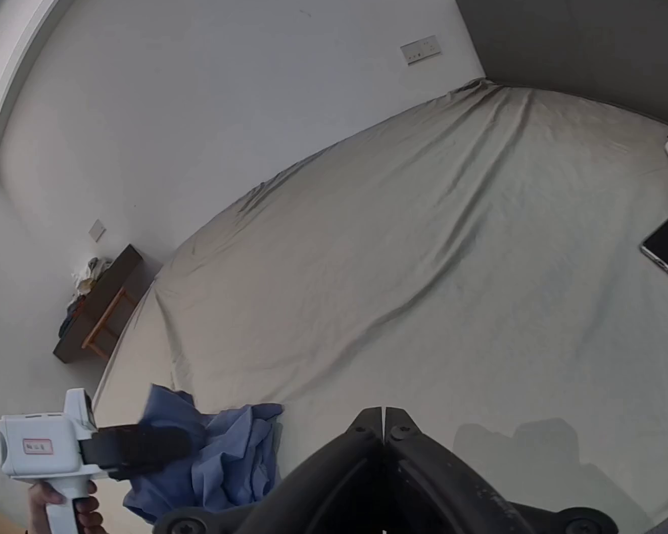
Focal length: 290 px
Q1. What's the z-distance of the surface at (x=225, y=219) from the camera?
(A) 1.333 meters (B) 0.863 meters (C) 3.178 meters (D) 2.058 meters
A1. A

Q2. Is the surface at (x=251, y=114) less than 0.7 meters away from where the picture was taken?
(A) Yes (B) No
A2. B

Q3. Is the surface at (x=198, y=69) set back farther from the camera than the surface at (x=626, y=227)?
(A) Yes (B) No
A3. A

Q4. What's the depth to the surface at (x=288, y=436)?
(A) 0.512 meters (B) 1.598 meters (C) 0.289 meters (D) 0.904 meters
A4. C

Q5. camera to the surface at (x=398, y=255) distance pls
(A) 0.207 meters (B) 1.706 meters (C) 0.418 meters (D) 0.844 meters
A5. C

